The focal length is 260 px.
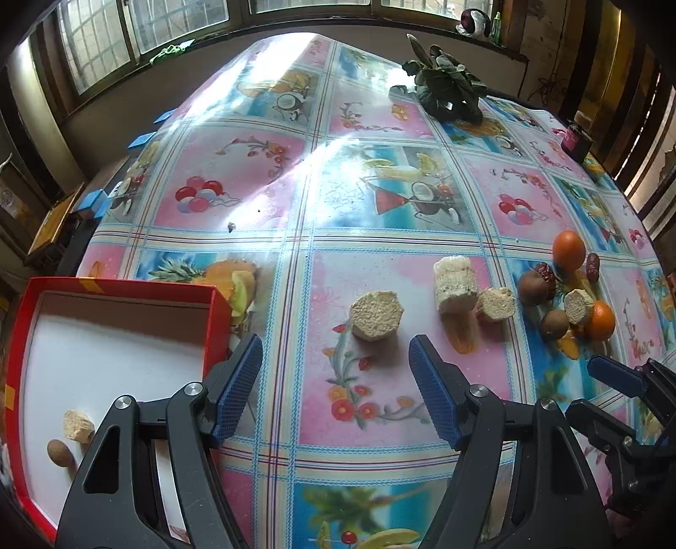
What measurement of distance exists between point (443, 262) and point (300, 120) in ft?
0.748

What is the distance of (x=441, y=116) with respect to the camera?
29.5cm

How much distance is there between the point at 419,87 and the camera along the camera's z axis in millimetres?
297

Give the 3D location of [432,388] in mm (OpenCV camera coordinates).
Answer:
(36, 42, 86)

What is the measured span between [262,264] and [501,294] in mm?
163

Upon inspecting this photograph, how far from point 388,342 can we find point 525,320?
105 mm

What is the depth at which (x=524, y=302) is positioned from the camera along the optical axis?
0.148 meters

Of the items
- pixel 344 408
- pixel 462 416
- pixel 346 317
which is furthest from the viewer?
pixel 346 317

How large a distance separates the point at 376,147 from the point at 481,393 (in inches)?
9.80

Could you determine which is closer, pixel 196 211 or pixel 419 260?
pixel 419 260

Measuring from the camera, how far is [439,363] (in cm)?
9.2

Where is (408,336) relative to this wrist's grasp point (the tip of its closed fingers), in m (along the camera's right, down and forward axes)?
(0.044, 0.001, 0.017)

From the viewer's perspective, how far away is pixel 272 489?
0.334 ft

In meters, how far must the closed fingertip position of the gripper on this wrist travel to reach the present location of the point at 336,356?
0.016

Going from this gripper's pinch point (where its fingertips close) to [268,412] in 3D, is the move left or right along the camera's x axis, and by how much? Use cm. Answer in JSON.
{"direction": "left", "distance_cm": 3.6}

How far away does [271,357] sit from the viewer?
143 millimetres

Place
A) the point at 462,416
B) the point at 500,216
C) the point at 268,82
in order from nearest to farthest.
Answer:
the point at 462,416 → the point at 500,216 → the point at 268,82

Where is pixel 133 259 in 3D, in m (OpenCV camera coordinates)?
(-0.175, -0.014, 0.176)

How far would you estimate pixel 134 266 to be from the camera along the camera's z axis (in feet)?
0.573

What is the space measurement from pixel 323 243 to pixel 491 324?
0.130 m

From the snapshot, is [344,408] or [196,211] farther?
[196,211]

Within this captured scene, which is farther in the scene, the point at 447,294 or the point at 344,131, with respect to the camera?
the point at 344,131

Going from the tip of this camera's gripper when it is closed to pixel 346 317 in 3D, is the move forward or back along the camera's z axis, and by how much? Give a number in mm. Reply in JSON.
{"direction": "forward", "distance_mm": 25}

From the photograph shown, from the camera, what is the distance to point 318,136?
10.19 inches

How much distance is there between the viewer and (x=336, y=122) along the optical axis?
273 millimetres

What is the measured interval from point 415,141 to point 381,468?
0.302 metres

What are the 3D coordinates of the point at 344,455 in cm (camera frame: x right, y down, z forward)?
(0.5, 9.4, 11.3)
